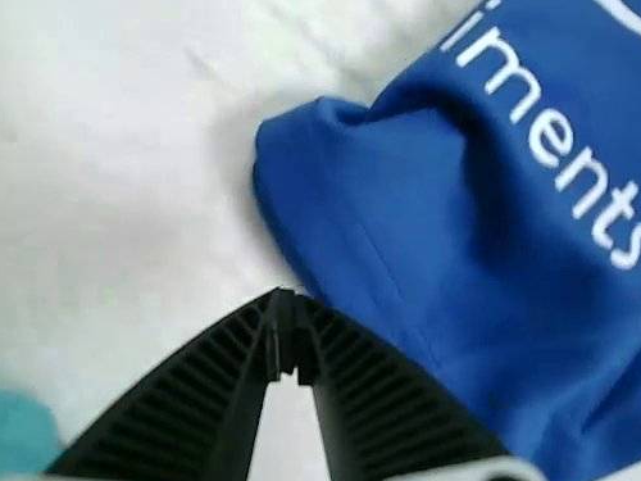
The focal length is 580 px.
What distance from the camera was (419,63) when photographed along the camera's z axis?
15.5 centimetres

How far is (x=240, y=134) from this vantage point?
17.7 centimetres

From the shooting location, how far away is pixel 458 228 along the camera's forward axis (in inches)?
6.70

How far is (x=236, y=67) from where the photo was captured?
0.563 feet

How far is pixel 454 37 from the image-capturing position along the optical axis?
153 millimetres

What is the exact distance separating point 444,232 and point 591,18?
6.9cm

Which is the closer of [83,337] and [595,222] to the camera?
[595,222]

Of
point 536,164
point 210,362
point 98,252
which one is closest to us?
point 210,362

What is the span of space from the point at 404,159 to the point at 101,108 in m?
0.095

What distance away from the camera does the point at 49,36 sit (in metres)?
0.176

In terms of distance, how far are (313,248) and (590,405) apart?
0.314 ft

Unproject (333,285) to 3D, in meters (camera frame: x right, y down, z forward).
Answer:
(0.004, 0.013, 0.174)

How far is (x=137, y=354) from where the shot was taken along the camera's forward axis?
0.654 ft

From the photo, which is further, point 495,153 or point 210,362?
point 495,153

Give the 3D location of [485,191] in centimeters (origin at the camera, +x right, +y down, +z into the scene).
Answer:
(4.7, -1.4, 16.5)

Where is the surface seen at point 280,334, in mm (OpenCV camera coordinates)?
(-9, 20, 123)

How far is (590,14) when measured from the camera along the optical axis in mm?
152

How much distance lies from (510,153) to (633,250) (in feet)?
0.147

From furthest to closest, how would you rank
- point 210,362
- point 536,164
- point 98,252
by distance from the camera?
point 98,252 > point 536,164 > point 210,362

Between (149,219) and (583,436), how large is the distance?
0.152 m

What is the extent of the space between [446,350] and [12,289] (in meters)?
0.146

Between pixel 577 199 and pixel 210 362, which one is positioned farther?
pixel 577 199

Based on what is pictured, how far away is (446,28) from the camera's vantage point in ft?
0.533
